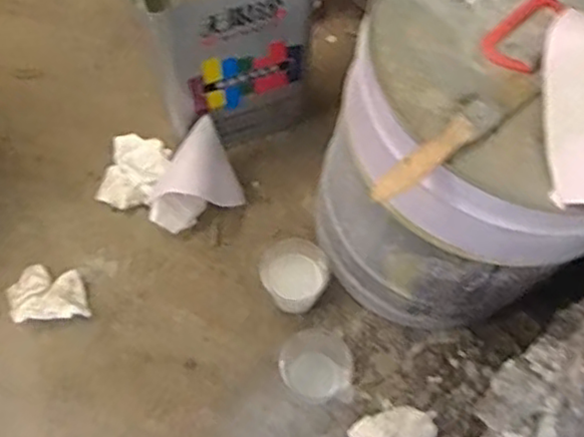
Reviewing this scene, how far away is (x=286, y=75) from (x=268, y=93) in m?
0.032

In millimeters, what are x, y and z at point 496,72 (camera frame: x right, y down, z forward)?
(146, -105, 495)

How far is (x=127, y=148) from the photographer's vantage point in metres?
0.801

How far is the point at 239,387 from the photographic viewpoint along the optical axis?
739mm

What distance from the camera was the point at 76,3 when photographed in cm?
92.5

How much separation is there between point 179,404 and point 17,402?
0.567ft

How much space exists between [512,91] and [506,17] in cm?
6.9

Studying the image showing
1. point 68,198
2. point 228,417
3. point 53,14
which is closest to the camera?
point 228,417

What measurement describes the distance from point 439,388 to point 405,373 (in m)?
0.037

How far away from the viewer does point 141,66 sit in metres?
0.882

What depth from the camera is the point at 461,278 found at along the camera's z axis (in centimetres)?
60.2

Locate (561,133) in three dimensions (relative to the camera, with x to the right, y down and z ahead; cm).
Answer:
(17.8, -5.7, 45.9)

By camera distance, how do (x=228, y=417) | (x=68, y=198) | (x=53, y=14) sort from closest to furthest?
(x=228, y=417)
(x=68, y=198)
(x=53, y=14)

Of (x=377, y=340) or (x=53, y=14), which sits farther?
(x=53, y=14)

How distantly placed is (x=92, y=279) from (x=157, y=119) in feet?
0.711

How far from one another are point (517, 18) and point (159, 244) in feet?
1.538

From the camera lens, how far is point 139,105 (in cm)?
86.2

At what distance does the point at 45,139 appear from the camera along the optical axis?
2.799ft

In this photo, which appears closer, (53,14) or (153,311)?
(153,311)

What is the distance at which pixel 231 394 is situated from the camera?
73.6cm

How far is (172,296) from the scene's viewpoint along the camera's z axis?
778mm

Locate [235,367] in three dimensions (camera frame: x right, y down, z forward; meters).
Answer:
(-0.062, 0.161, 0.746)
